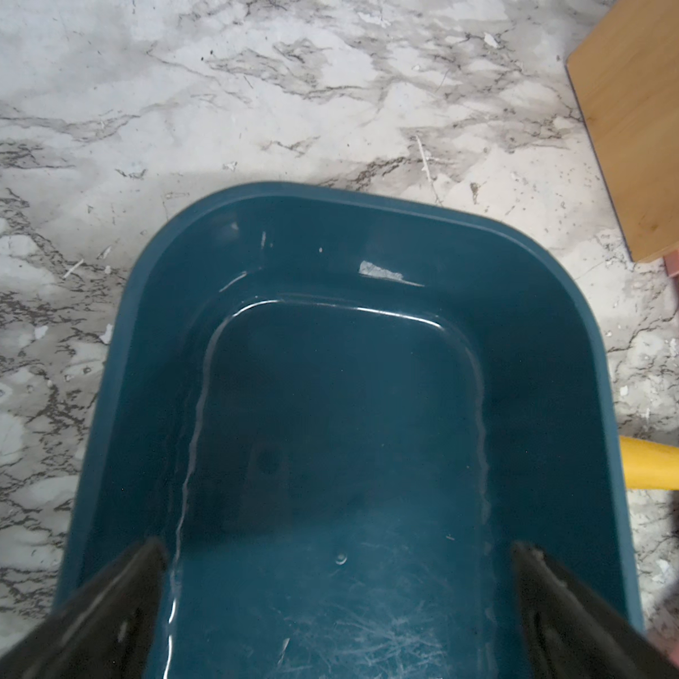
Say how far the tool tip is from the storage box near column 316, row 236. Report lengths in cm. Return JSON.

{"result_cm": 10.4}

